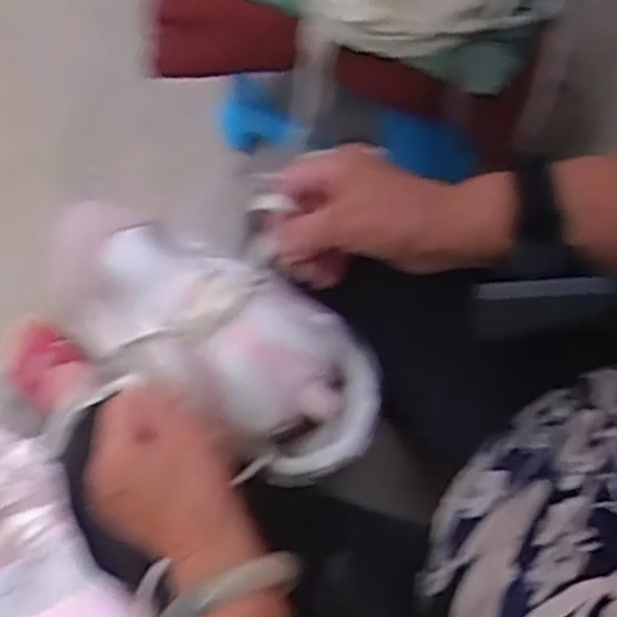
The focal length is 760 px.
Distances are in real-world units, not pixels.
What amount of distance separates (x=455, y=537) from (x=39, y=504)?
438mm

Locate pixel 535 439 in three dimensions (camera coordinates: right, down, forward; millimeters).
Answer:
(124, 72, 416)

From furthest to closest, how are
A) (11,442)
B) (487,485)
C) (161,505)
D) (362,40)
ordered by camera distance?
(11,442) → (362,40) → (487,485) → (161,505)

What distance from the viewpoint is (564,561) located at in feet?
1.02

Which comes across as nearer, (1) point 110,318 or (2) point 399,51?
(1) point 110,318

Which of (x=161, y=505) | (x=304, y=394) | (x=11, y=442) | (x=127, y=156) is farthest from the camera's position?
(x=127, y=156)

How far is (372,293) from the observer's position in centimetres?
47.2

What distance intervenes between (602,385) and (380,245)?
147 mm

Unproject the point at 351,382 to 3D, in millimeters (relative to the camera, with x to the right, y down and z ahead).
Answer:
(28, 47, 480)

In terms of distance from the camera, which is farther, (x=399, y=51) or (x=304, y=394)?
(x=399, y=51)

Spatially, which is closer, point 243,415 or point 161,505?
point 161,505

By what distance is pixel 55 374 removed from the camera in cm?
81.1

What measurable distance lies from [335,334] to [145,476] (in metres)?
0.16

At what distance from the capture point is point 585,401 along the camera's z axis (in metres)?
0.42

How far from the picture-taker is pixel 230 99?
887 mm

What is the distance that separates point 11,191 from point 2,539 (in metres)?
0.58

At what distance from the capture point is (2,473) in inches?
27.60

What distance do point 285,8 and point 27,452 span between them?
462 millimetres

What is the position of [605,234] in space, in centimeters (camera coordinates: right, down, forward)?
(14.9, -3.7, 38.6)

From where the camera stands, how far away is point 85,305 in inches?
19.56

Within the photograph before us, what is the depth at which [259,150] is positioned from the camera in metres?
0.93

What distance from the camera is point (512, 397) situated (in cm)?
49.2

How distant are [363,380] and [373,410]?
21 millimetres
